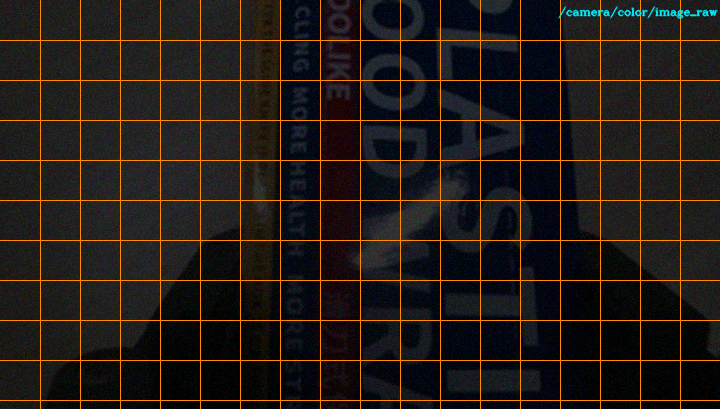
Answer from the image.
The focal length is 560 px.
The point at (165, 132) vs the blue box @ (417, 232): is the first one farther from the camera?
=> yes
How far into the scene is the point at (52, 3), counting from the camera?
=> It's 9.9 inches away.
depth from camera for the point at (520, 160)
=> Depth: 3.8 inches.
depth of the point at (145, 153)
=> It's roughly 10.1 inches from the lens.
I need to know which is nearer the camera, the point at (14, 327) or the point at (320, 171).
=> The nearer one is the point at (320, 171).
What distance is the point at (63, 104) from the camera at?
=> Approximately 9.8 inches.
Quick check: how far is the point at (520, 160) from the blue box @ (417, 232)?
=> approx 0.9 inches
